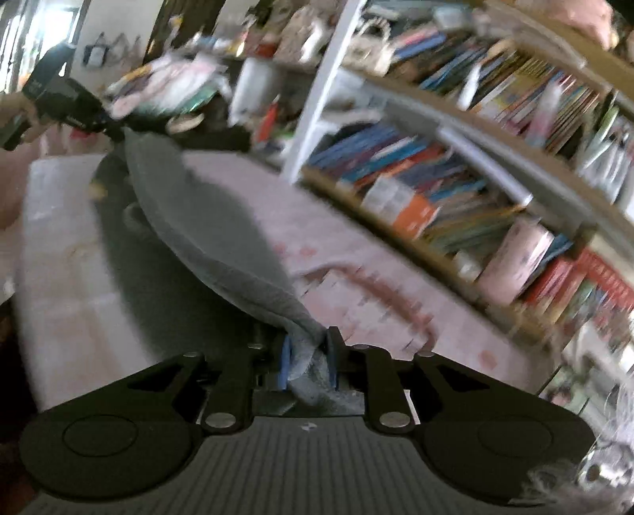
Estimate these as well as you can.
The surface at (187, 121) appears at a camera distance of 69.3 centimeters.
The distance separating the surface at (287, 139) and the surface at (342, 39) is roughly 32.7 centimeters.
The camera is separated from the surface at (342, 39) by 54.6 centimeters.
